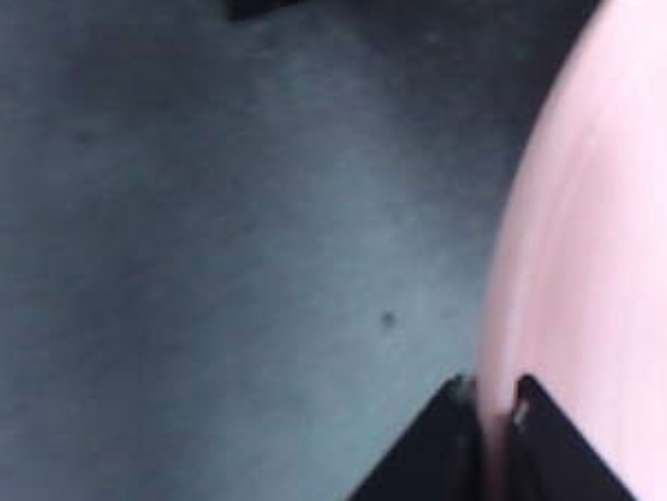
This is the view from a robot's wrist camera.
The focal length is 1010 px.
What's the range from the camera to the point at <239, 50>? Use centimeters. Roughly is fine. 36 cm
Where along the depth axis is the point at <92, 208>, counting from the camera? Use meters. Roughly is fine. 0.36 m
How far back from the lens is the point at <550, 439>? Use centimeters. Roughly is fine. 10 cm
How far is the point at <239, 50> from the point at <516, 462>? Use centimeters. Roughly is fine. 28 cm
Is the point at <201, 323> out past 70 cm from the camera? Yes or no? No
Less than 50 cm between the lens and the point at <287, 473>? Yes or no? Yes
